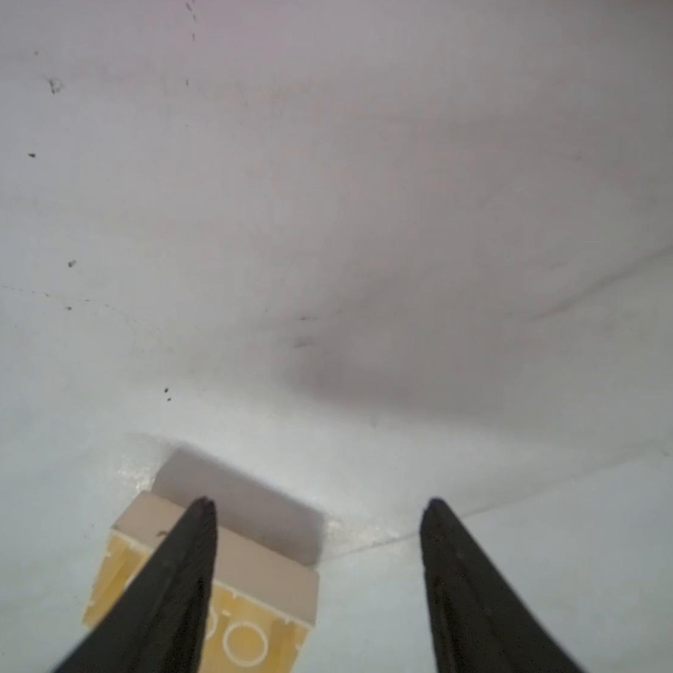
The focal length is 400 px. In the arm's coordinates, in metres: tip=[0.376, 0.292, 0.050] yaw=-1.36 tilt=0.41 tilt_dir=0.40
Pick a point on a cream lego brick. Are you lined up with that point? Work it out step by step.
Cream lego brick: pixel (264, 599)
Going straight down, the gripper lands at: (329, 458)
Gap right in the image ≈ -0.017 m
Gap up in the image ≈ -0.031 m
Image right, in the arm's axes = (cos(yaw), sin(yaw)) = (cos(-1.36), sin(-1.36)) = (0.209, -0.978)
Image up, in the arm's axes = (-sin(yaw), cos(yaw)) = (0.978, 0.209)
Move = gap right · image right + gap up · image up = -0.017 · (0.209, -0.978) + (-0.031) · (0.978, 0.209) = (-0.034, 0.010) m
Goal = tip + move = (0.376, 0.292) + (-0.034, 0.010) = (0.342, 0.302) m
Distance to move = √((-0.034)² + 0.010²) = 0.035 m
Lined up (within 0.02 m)? 0.035 ≥ 0.02, so no
